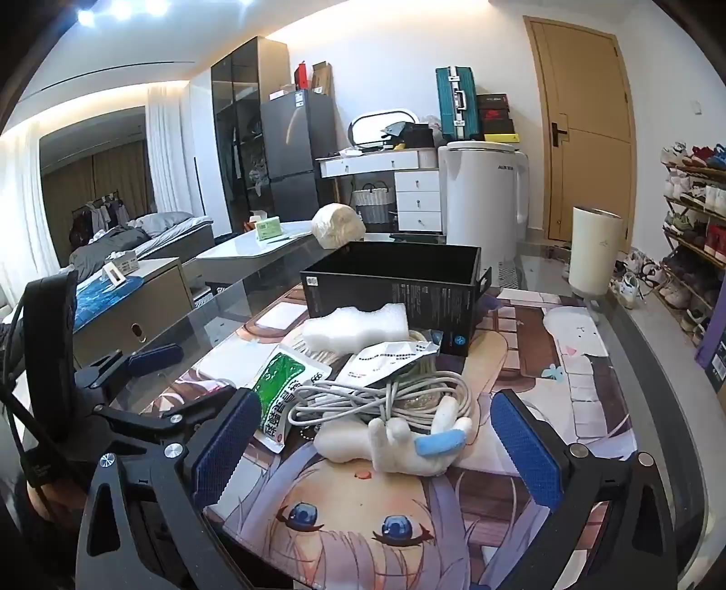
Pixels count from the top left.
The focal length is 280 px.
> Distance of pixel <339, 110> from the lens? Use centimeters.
218.3
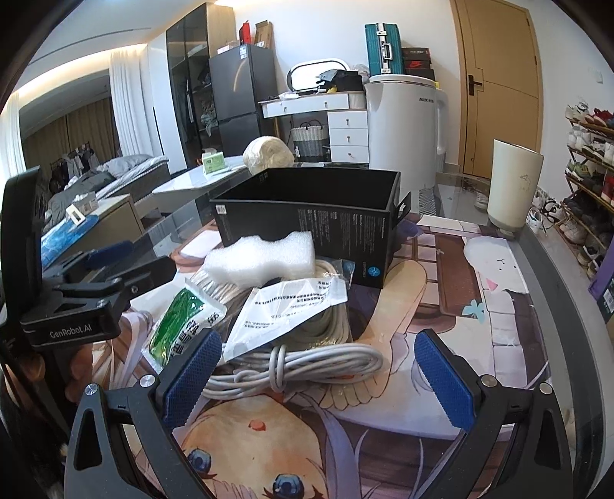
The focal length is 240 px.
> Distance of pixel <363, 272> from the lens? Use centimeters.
20.1
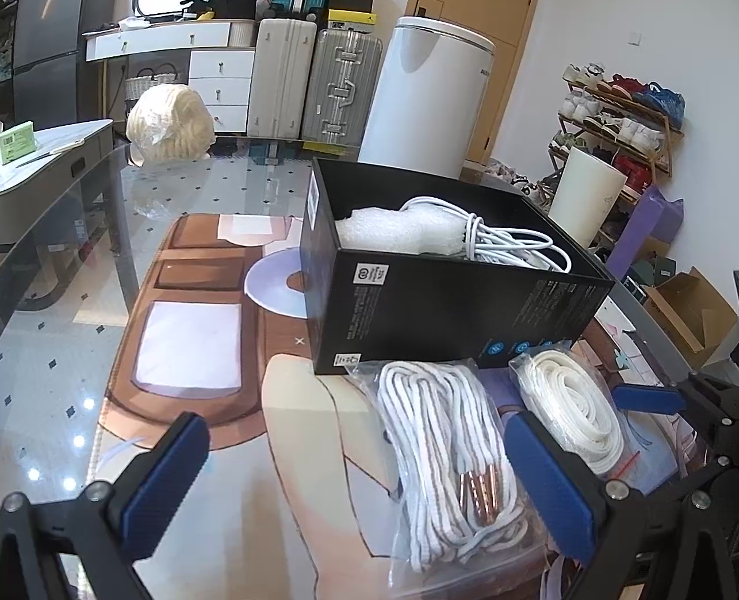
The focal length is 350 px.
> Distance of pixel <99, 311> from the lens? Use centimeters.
17.2
